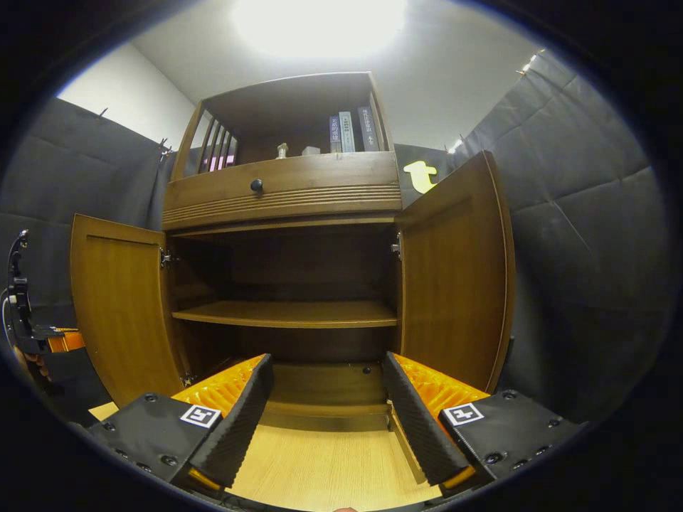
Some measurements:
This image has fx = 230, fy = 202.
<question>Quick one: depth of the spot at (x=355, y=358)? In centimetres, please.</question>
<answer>77.1 cm</answer>
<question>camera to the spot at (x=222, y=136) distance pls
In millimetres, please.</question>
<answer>664 mm</answer>
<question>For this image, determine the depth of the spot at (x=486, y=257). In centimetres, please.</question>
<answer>15.9 cm</answer>
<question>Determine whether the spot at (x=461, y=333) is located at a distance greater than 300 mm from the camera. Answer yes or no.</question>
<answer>No</answer>
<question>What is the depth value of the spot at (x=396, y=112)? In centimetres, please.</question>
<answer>139.0 cm</answer>
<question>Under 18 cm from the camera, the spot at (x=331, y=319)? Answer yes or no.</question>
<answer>No</answer>
